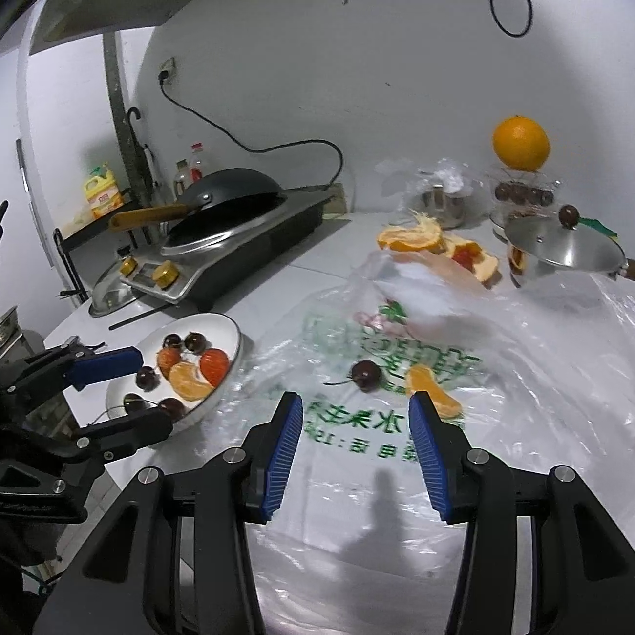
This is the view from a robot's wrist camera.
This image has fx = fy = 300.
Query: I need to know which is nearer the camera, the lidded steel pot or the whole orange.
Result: The lidded steel pot.
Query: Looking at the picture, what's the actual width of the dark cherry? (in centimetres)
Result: Around 2.8cm.
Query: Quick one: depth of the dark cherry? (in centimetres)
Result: Around 25.3cm.
